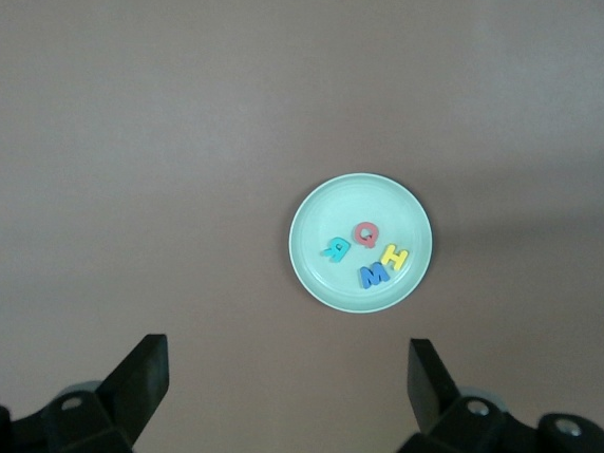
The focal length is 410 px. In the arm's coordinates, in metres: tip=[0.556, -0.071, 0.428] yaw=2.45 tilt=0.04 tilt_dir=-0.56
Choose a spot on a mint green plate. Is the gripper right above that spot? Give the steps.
Mint green plate: pixel (312, 263)
Where the gripper would land: (321, 219)
Gap right in the image ≈ -0.015 m
Gap up in the image ≈ -0.064 m
Image right, in the arm's axes = (cos(yaw), sin(yaw)) = (cos(2.45), sin(2.45)) = (-0.770, 0.638)
Image up, in the arm's axes = (-sin(yaw), cos(yaw)) = (-0.638, -0.770)
Move = gap right × image right + gap up × image up = -0.015 × (-0.770, 0.638) + (-0.064) × (-0.638, -0.770) = (0.052, 0.040) m
Target = tip + move = (0.556, -0.071) + (0.052, 0.040) = (0.608, -0.031) m
Distance to move = √(0.052² + 0.040²) = 0.066 m
Lined up (within 0.02 m)? 0.066 ≥ 0.02, so no
